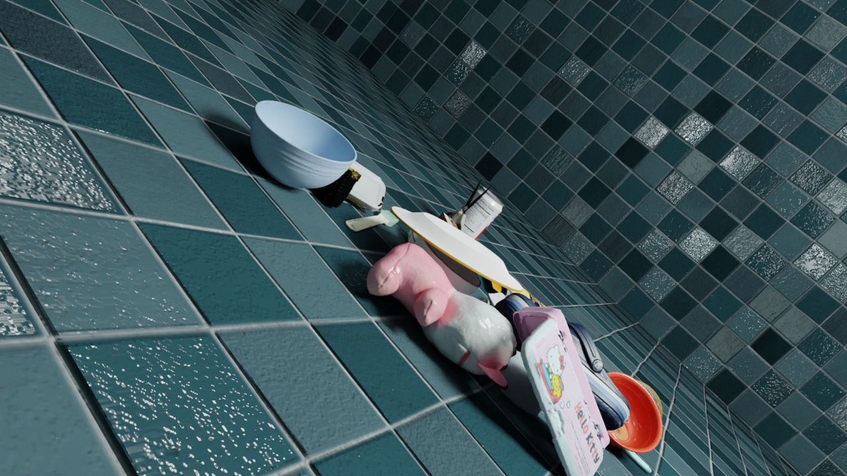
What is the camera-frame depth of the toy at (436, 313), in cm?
75.1
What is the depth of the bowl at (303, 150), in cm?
84.1
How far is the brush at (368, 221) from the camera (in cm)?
99.2
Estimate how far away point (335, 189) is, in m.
0.89
